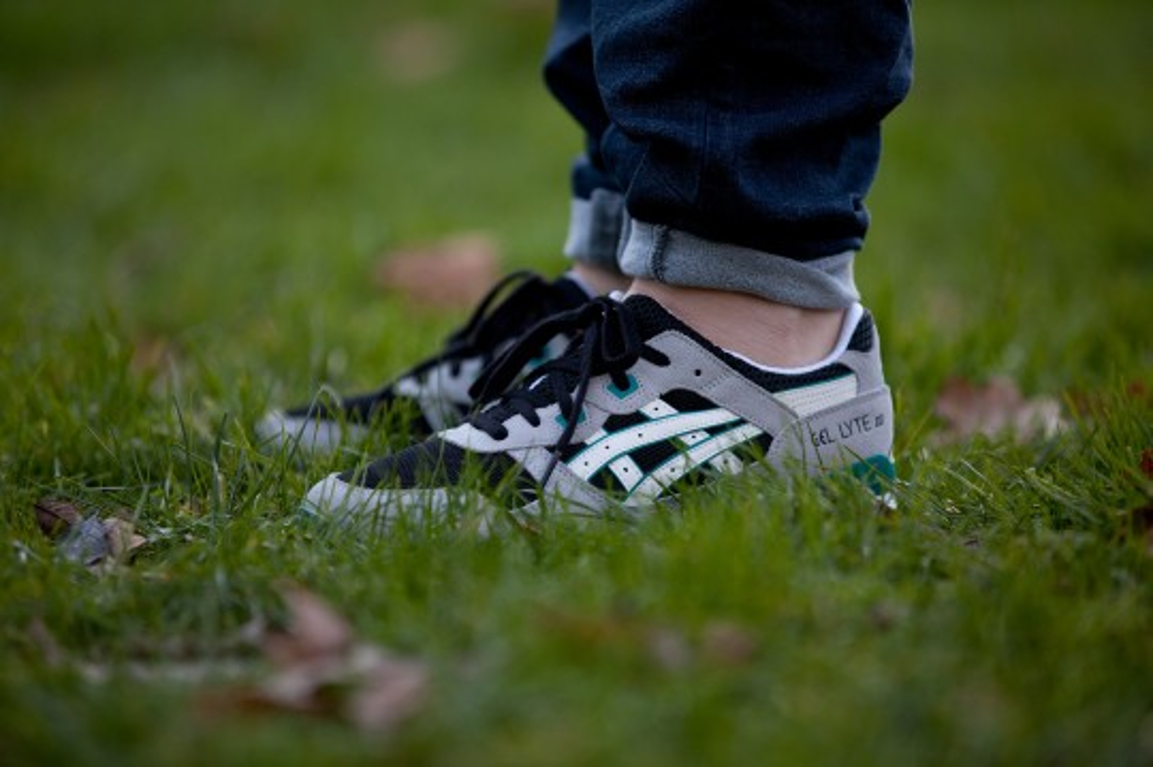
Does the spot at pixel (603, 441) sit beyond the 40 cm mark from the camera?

Yes.

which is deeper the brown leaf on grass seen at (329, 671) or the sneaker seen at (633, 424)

The sneaker.

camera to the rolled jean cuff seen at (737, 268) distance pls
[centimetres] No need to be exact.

83 cm.

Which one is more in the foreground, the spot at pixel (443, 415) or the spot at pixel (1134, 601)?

The spot at pixel (1134, 601).

